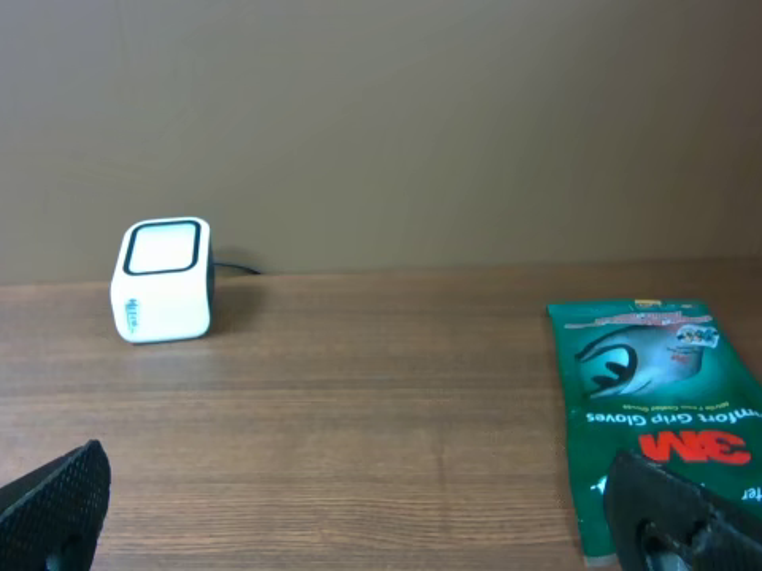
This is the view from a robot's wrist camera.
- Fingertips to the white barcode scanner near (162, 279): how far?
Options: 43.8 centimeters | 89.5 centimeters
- 43.8 centimeters
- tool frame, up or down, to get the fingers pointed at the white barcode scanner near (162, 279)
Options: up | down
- down
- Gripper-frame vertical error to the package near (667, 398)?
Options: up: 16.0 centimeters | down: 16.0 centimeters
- down: 16.0 centimeters
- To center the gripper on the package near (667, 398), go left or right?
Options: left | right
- right
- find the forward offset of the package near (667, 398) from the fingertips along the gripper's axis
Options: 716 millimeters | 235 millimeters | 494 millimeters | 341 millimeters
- 235 millimeters
